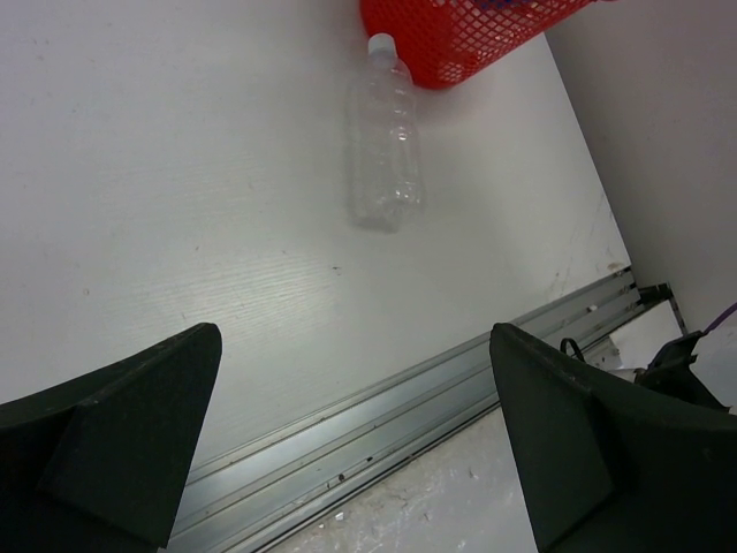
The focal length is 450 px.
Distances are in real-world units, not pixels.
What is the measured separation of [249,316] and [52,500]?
30.5 cm

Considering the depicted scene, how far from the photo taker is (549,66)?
0.720 metres

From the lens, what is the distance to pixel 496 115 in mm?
614

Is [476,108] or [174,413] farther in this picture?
[476,108]

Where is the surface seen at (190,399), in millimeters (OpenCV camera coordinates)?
(-51, 33, 127)

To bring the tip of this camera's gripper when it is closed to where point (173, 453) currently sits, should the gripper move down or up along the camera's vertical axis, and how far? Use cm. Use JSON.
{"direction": "down", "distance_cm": 2.8}

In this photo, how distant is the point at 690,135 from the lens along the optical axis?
2.213 ft

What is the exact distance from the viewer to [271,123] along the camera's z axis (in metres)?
0.423

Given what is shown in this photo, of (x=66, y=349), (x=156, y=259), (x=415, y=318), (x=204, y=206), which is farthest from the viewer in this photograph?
(x=415, y=318)

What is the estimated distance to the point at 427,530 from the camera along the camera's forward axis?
41.5cm

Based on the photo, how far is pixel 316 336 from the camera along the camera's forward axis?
0.402m

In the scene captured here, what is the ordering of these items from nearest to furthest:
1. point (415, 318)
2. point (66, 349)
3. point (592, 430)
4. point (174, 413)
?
point (592, 430)
point (174, 413)
point (66, 349)
point (415, 318)

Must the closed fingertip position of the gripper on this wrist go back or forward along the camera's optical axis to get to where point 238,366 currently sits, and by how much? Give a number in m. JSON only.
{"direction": "forward", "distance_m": 0.212}

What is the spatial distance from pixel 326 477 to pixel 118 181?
291 mm

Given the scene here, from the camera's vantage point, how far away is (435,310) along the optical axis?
0.482 metres

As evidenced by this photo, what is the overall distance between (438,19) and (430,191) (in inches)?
6.84

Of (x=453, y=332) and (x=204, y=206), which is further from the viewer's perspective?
(x=453, y=332)

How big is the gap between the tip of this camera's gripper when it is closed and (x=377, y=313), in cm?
29.3

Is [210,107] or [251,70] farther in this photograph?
[251,70]

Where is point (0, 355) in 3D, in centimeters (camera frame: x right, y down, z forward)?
(-23.7, 4.6, 28.4)

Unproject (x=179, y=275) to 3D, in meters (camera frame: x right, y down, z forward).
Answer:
(-0.151, -0.005, 0.352)

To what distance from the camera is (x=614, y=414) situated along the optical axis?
7.4 centimetres

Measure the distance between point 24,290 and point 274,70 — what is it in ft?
0.951

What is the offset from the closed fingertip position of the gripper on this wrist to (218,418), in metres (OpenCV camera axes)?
(-0.112, 0.088, 0.195)

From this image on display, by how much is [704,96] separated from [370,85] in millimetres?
513

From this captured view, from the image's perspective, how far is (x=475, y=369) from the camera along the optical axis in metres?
0.495

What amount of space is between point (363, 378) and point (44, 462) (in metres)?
0.355
